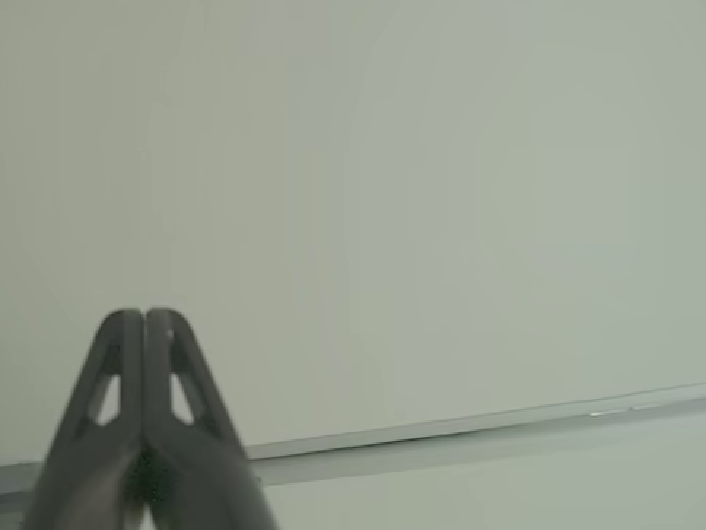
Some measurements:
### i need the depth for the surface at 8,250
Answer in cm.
Around 69.9 centimetres

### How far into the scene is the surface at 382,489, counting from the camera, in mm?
Around 985 millimetres

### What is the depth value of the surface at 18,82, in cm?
Around 61.6 centimetres

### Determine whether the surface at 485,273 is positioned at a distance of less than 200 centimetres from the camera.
Yes

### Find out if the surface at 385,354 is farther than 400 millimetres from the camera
Yes

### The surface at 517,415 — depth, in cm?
Around 96.1 centimetres

